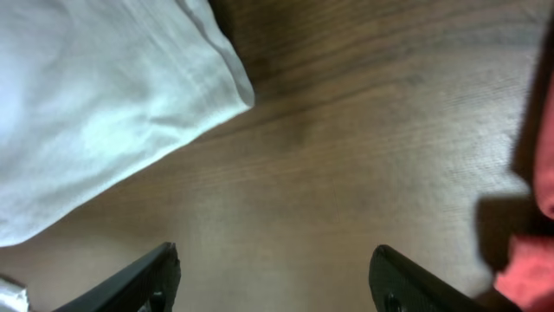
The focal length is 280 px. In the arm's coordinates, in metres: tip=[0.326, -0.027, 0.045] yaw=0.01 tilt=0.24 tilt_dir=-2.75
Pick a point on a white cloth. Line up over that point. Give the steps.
White cloth: at (124, 79)
Going straight down, the gripper lands at: (299, 171)
Error right in the image ≈ -0.088 m
Error up in the image ≈ 0.042 m
Image right, in the arm's axes = (cos(yaw), sin(yaw)) = (cos(0.01), sin(0.01)) = (1.000, 0.010)
Image up, in the arm's axes = (-sin(yaw), cos(yaw)) = (-0.010, 1.000)
Move = error right × image right + error up × image up = -0.088 × (1.000, 0.010) + 0.042 × (-0.010, 1.000) = (-0.088, 0.041) m
New position = tip + move = (0.326, -0.027) + (-0.088, 0.041) = (0.238, 0.014) m
Length of the move = √((-0.088)² + 0.041²) = 0.097 m
Lined up before the move (within 0.02 m)? 0.097 ≥ 0.02, so no
